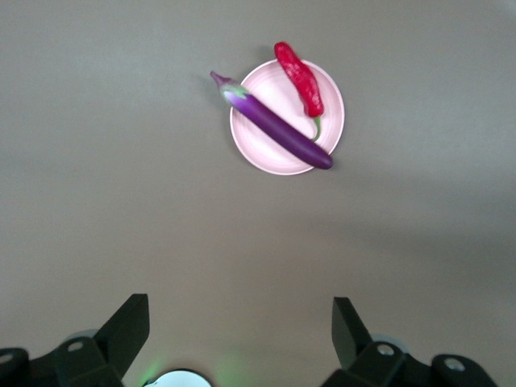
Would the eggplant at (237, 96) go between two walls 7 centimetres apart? yes
